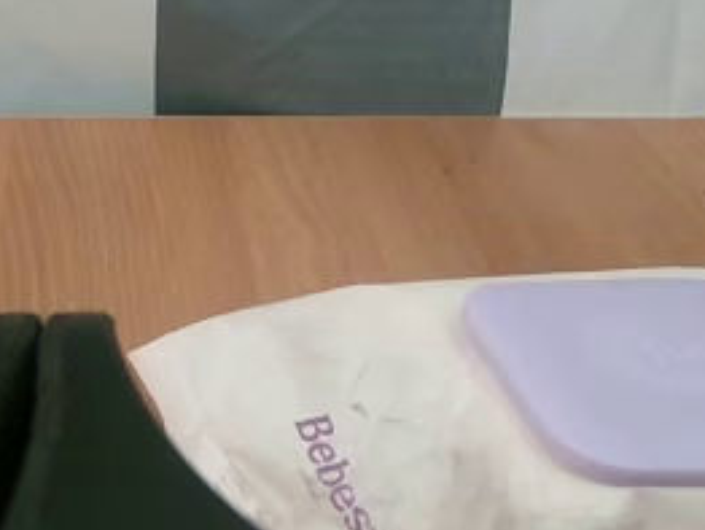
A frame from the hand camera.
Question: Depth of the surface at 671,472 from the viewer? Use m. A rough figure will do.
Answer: 0.21 m, roughly.

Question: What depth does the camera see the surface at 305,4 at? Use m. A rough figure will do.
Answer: 0.44 m, roughly.

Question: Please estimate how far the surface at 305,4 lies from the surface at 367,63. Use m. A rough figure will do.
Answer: Roughly 0.04 m in a straight line.

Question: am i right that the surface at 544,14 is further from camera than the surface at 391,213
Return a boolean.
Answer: true

